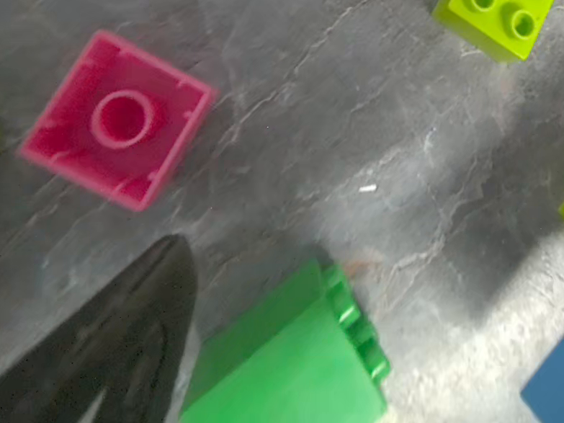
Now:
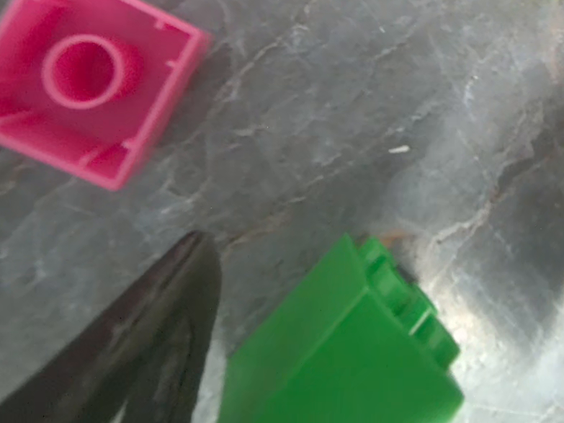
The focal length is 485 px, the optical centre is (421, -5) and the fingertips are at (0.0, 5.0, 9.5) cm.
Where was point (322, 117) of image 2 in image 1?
[305, 159]
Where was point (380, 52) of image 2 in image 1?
[355, 106]
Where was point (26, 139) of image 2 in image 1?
[75, 171]
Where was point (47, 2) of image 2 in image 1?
[98, 65]
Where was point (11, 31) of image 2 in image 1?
[71, 87]
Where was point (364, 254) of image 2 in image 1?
[327, 279]
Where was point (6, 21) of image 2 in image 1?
[68, 80]
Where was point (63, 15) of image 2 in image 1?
[109, 75]
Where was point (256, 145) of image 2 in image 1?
[250, 181]
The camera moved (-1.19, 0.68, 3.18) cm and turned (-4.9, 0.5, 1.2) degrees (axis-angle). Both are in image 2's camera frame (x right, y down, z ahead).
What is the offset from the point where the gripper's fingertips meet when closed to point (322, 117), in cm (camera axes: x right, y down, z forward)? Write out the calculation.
Match in image 1: (305, 159)
Lens distortion: small
Corrected for the turn = (305, 159) rotated by (4.9, -0.5, -1.2) degrees = (306, 117)
Parallax in x = 306 − 322 = -16 px
Pixels from centre = 306 − 421 = -115 px
Depth = (focal length × move right − pixels from centre × move ahead) ÷ parallax = (485 × (-1.19) − (-115) × 3.18) ÷ (-16) = (-577.15 − (-365.7)) ÷ (-16) = -211.45 ÷ (-16) = 13.2 cm
Right of the camera ≈ -2.7 cm
Down from the camera ≈ 3.1 cm
From the fingertips = (right, down, depth) − fingertips = (-2.7, 3.1, 13.2) − (0.0, 5.0, 9.5) = (-2.7, -1.9, 3.7) cm
Between the fingers? no
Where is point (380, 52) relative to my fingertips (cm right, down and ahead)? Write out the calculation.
Match in image 1: (355, 106)
Lens distortion: small
Corrected for the turn = (355, 106) rotated by (4.9, -0.5, -1.2) degrees = (354, 65)
Parallax in x = 354 − 380 = -26 px
Pixels from centre = 354 − 421 = -67 px
Depth = (focal length × move right − pixels from centre × move ahead) ÷ parallax = (485 × (-1.19) − (-67) × 3.18) ÷ (-26) = (-577.15 − (-213.06)) ÷ (-26) = -364.09 ÷ (-26) = 14.0 cm
Right of the camera = (x − centre x) × depth ÷ focal length = (380 − 421) × 14.0 ÷ 485 = -1.2 cm
Down from the camera = (y − centre y) × depth ÷ focal length = (52 − (-5)) × 14.0 ÷ 485 = 1.6 cm
From the fingertips = (right, down, depth) − fingertips = (-1.2, 1.6, 14.0) − (0.0, 5.0, 9.5) = (-1.2, -3.4, 4.5) cm
Between the fingers? no
